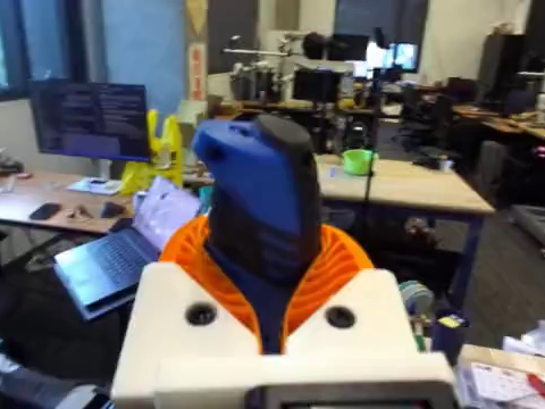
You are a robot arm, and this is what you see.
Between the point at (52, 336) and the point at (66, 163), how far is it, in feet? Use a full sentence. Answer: The 3D distance between the point at (66, 163) and the point at (52, 336) comes to 4.8 feet.
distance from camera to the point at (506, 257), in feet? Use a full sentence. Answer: The estimated depth of the point at (506, 257) from the camera is 12.1 feet.
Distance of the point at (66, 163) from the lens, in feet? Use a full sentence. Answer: The z-distance from the camera to the point at (66, 163) is 10.4 feet.
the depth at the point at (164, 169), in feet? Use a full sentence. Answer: The range from the camera to the point at (164, 169) is 6.9 feet.
